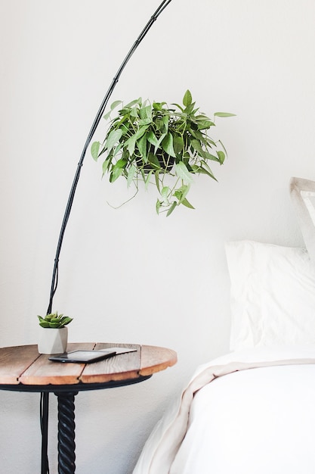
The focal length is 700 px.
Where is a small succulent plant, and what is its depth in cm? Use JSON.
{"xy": [54, 320], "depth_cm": 182.0}
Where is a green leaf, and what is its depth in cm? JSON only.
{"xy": [134, 138], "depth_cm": 196.8}
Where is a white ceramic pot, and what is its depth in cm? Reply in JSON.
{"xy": [53, 341], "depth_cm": 180.7}
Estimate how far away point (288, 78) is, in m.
2.425
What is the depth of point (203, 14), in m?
2.341
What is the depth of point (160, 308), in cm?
220.5
